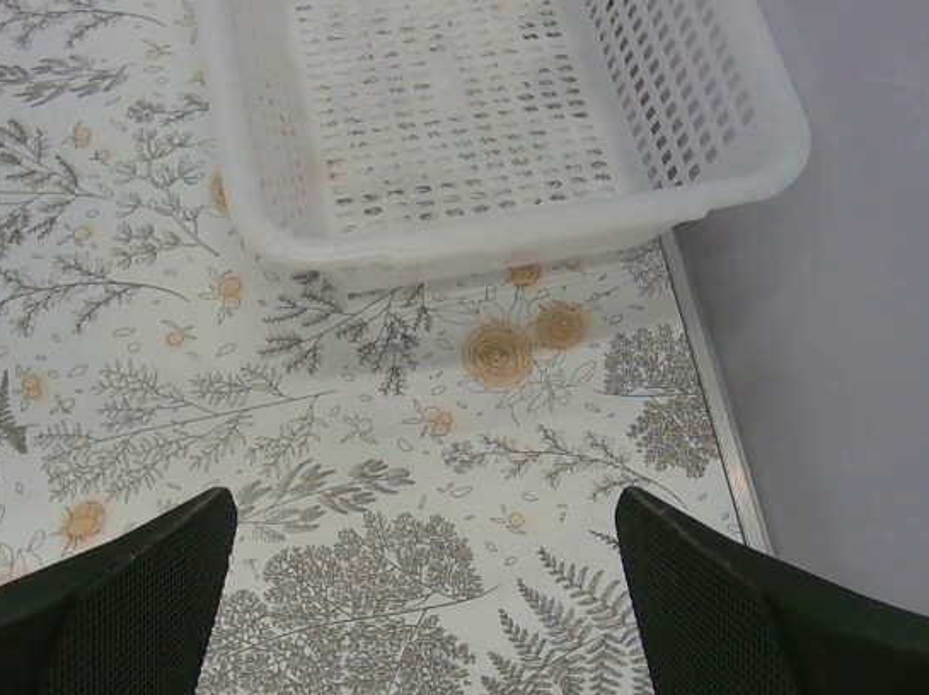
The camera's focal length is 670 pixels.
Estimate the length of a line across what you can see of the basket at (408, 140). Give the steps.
Actual size ~ 26.5 cm
Edges: (219, 143), (808, 143)
Apparent size = 808 - 219 = 589 px
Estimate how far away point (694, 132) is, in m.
0.365
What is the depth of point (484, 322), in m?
0.383
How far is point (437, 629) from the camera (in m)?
0.331
